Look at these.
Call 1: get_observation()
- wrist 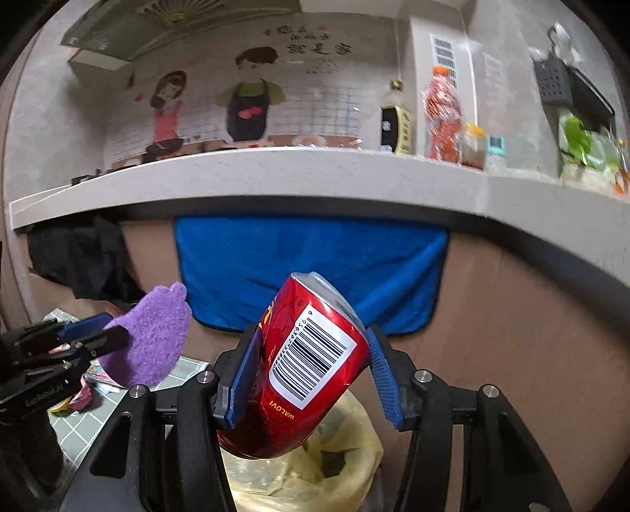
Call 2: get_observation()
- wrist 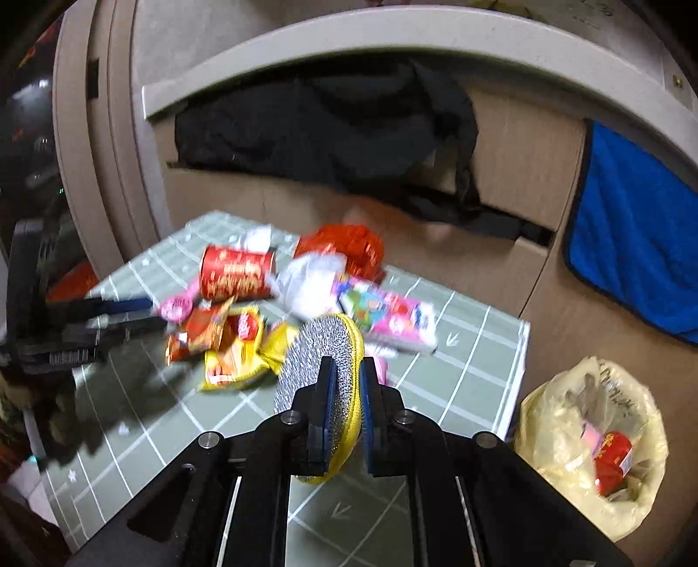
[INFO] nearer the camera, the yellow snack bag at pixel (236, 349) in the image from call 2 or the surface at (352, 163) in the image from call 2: The yellow snack bag at pixel (236, 349) in the image from call 2.
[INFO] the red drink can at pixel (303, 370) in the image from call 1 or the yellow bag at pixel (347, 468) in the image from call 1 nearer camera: The red drink can.
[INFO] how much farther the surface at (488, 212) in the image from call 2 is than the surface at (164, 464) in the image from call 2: 9.8cm.
